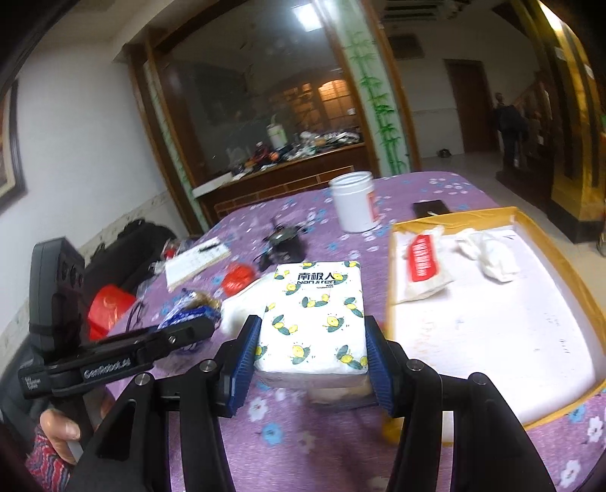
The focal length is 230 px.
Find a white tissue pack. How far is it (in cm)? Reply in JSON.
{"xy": [312, 339], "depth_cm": 10.3}
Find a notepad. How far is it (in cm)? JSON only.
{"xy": [184, 267], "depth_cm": 57.1}
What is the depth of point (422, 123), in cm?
342.5
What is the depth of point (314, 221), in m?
0.561
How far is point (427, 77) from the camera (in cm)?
289.1
